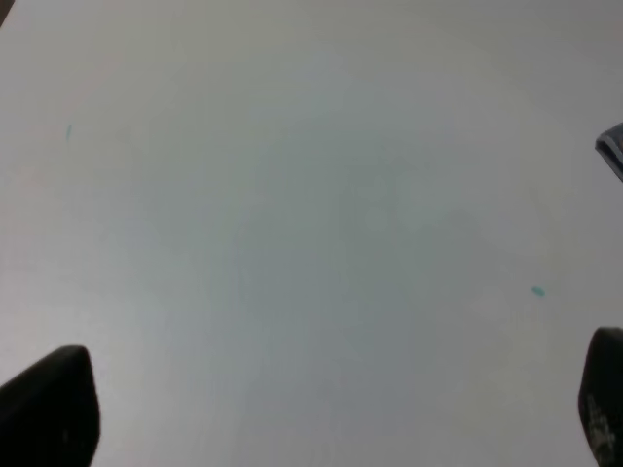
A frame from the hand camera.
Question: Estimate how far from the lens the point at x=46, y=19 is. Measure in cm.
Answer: 37.7cm

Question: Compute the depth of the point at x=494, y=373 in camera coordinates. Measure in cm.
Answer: 30.3cm

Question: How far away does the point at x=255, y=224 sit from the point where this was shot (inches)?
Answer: 12.8in

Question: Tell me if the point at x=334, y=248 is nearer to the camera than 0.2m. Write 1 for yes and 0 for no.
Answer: 0

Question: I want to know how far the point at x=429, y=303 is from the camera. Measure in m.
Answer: 0.318m

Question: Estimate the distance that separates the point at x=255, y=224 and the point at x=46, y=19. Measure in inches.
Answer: 7.7in

